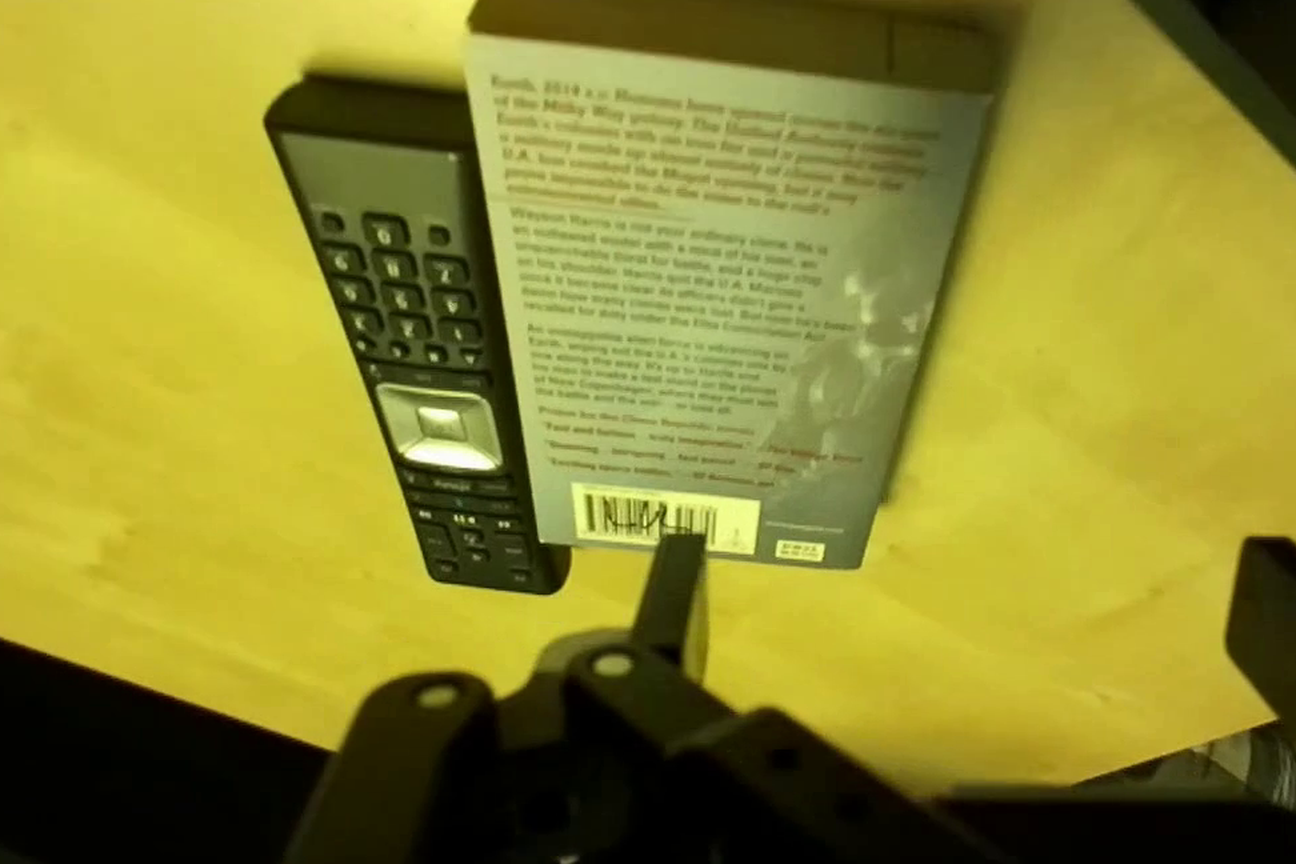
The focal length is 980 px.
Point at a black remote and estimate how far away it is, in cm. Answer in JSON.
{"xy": [372, 139], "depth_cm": 22.1}
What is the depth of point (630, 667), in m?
0.115
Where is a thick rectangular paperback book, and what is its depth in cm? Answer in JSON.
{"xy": [727, 130], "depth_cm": 21.0}
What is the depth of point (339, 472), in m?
0.355
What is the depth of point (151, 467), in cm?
36.4
